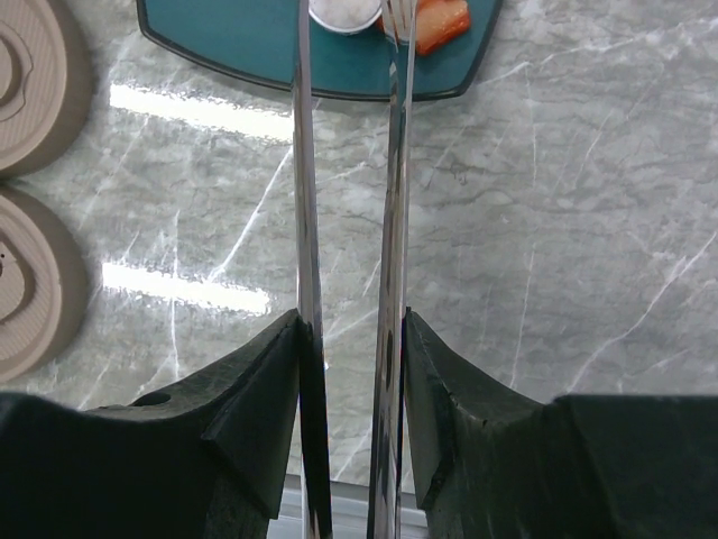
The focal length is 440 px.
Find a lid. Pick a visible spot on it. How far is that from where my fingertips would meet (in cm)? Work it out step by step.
Where the fingertips would meet: pixel (351, 322), depth ≈ 14.9 cm
Lid: pixel (43, 277), depth ≈ 24.0 cm
Forward = object depth − fingertip depth = 24.0 − 14.9 = 9.1 cm
Right of the fingertips ≈ -17.3 cm
Down from the fingertips ≈ -1.3 cm
Straight-line distance = √(forward² + right² + down²) = √(9.1² + (-17.3)² + (-1.3)²) = 19.6 cm
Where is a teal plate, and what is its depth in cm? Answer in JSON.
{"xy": [242, 39], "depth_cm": 22.2}
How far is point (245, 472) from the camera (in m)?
0.081
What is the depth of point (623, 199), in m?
0.254
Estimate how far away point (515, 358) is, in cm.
26.5
